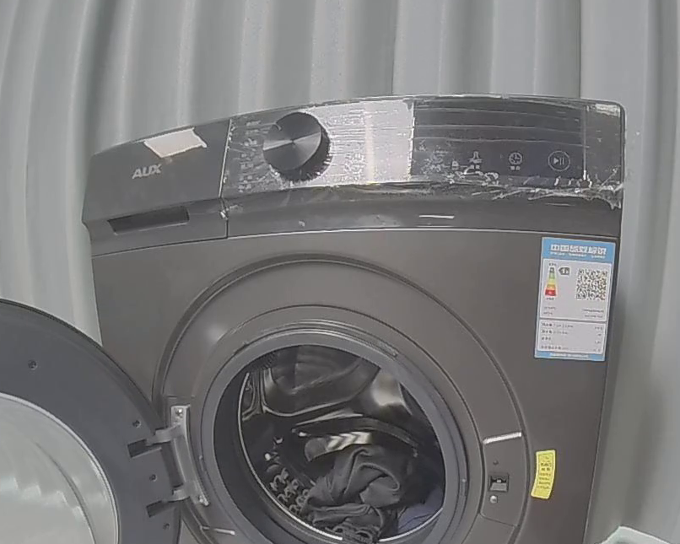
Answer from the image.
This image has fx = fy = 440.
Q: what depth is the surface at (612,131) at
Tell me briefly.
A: Depth: 345 millimetres.
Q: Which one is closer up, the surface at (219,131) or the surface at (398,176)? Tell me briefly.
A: Going with the surface at (398,176).
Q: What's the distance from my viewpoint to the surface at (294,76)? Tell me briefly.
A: 1069 millimetres or so.
